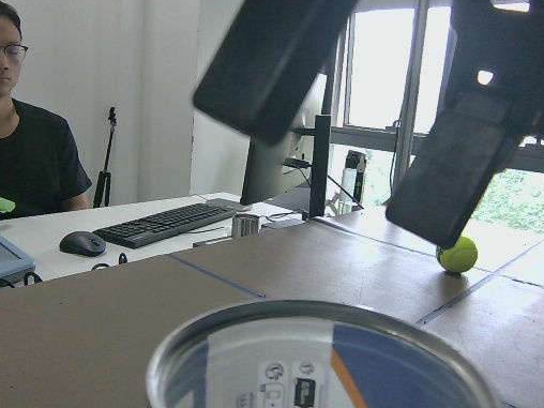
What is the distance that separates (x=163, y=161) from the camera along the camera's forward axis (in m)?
2.627

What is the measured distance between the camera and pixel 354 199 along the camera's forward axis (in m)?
1.431

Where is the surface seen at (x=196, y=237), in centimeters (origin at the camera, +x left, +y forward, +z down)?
(19.7, 129.9, 8.6)

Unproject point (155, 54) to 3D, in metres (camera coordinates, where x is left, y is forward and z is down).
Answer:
(0.606, 2.567, -0.782)

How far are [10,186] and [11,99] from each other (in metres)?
0.272

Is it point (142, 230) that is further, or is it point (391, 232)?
point (142, 230)

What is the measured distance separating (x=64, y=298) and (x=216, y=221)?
2.692 feet

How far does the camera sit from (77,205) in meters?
1.588

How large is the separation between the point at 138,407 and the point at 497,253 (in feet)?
2.622

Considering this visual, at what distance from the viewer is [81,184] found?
161.7 cm

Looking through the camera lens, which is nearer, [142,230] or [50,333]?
[50,333]

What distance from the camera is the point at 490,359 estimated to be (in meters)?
0.567

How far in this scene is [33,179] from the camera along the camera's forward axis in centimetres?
147.5

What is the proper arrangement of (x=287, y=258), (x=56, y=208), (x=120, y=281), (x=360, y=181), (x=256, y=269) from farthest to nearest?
(x=56, y=208) > (x=360, y=181) > (x=287, y=258) > (x=256, y=269) > (x=120, y=281)

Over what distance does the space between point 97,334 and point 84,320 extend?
0.041 metres

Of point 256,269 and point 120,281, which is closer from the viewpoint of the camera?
point 120,281

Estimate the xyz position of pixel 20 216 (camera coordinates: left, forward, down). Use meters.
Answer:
(0.732, 1.446, 0.037)

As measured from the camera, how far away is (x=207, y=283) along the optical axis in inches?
28.31

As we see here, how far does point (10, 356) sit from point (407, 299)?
508mm

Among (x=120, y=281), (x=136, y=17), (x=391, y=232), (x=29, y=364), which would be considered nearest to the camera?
(x=29, y=364)

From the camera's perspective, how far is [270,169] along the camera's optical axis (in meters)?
1.172

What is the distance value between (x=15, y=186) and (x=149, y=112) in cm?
129.8

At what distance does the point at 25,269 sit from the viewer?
92.6cm
